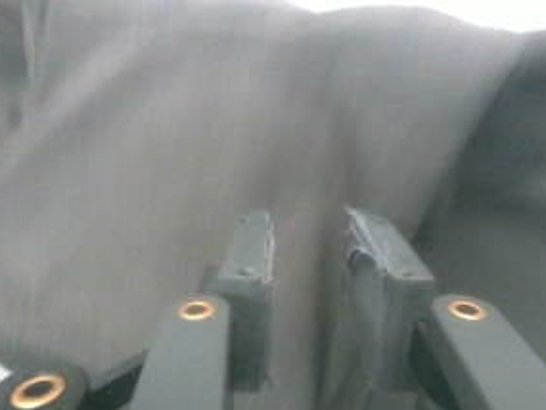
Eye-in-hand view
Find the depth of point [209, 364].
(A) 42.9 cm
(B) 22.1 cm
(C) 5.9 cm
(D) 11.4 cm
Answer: C
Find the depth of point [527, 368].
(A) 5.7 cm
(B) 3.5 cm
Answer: A
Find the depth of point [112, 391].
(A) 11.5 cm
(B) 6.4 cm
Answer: B
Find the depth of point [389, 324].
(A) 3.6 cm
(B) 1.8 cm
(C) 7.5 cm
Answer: C
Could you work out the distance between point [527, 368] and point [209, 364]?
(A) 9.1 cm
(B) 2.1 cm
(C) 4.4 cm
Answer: C
